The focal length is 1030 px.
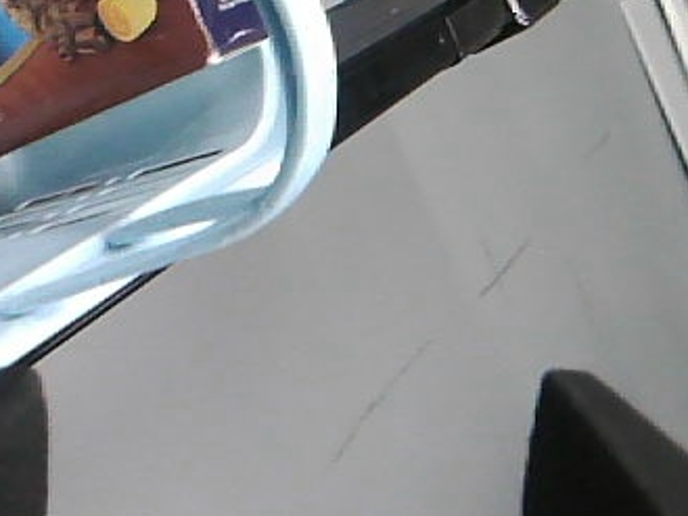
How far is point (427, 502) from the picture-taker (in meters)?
2.10

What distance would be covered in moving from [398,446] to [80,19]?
5.909ft

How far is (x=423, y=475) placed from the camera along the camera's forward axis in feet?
6.91

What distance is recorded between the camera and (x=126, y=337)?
1.55 m

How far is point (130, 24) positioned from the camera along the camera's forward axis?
315 millimetres

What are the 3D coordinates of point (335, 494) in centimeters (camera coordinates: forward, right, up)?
(188.0, -1.6, -41.9)

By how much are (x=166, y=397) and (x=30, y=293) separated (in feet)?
4.54

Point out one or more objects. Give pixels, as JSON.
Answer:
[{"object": "basket", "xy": [283, 78]}]

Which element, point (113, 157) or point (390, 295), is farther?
point (390, 295)

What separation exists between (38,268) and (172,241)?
0.03m

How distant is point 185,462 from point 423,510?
65.1cm

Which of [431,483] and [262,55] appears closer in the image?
[262,55]

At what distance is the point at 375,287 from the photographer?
210.3 cm

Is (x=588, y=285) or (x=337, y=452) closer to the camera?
(x=337, y=452)

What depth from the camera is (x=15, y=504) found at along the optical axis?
0.10m

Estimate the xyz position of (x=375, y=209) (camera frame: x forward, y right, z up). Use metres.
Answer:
(2.158, 0.065, 0.101)

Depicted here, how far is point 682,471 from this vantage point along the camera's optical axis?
0.10 metres

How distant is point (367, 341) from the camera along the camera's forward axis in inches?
80.32
